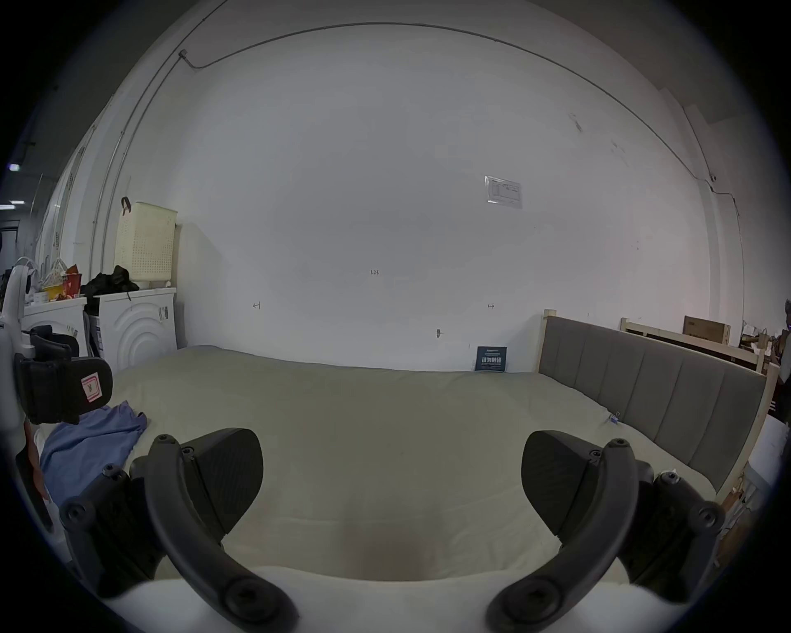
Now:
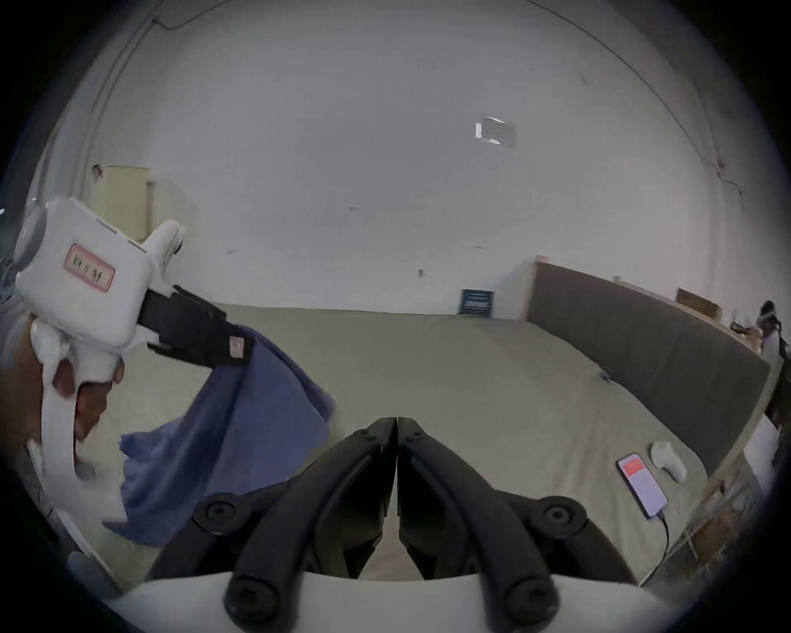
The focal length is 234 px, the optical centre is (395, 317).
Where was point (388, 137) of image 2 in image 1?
[406, 204]
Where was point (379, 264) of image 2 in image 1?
[399, 325]
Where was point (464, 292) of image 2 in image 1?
[479, 349]
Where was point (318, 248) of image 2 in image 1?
[342, 309]
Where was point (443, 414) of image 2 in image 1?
[467, 464]
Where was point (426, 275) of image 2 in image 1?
[442, 334]
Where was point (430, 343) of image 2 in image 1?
[450, 401]
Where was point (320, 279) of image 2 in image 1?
[343, 338]
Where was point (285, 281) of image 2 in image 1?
[309, 338]
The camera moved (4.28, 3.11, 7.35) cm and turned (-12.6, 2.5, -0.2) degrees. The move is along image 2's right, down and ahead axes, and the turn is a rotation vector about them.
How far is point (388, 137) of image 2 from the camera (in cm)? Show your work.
In image 1: (406, 204)
Lens distortion: too large to triangulate
Depth ~ 86.5 cm
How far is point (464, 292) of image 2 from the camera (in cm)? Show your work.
In image 1: (479, 349)
Lens distortion: small
Corrected for the turn = (479, 349) rotated by (12.6, -2.5, 0.2) degrees = (467, 297)
Parallax in y = 297 - 292 = 5 px, too small to triangulate
Depth ~ 113.1 cm
